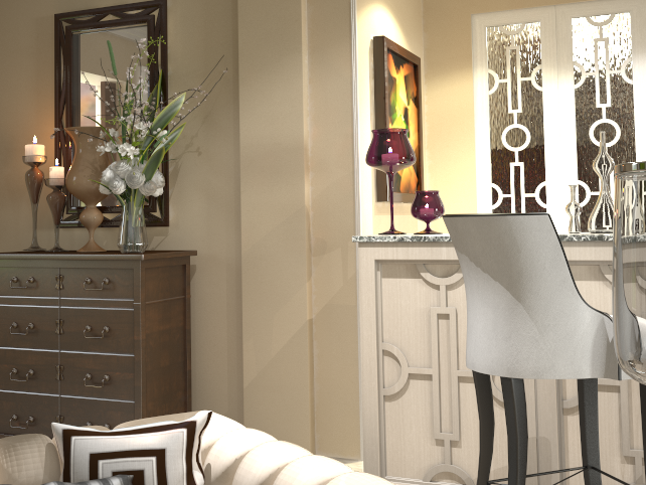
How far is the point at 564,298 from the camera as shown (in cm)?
226

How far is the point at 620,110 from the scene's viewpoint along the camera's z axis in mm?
4212

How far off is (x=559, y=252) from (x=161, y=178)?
5.71ft

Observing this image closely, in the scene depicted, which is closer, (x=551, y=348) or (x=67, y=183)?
(x=551, y=348)

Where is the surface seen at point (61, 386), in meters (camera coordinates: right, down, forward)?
(-1.03, 0.57, 3.51)

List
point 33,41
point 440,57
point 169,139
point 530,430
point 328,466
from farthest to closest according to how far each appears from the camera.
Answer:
point 440,57 > point 33,41 > point 169,139 > point 530,430 > point 328,466

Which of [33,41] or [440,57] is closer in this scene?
[33,41]

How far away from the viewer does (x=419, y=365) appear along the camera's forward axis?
3029 millimetres

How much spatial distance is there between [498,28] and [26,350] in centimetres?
267

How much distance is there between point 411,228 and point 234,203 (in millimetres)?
940

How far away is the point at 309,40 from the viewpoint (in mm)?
3571

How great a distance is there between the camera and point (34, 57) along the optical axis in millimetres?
4063

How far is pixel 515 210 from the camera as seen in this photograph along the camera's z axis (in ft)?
14.4

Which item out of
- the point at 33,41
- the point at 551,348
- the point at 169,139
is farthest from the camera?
the point at 33,41

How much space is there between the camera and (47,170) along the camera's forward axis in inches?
160

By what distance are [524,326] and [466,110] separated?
7.70 feet

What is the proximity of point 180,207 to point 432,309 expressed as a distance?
1312mm

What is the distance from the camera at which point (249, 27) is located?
360 centimetres

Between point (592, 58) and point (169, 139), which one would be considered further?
point (592, 58)

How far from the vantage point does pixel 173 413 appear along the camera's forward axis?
3.61m

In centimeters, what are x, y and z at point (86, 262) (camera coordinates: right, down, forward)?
(-93, 8, 344)

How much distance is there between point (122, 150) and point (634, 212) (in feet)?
8.39

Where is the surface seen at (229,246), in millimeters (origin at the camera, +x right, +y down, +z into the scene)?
(-390, 15, 3724)
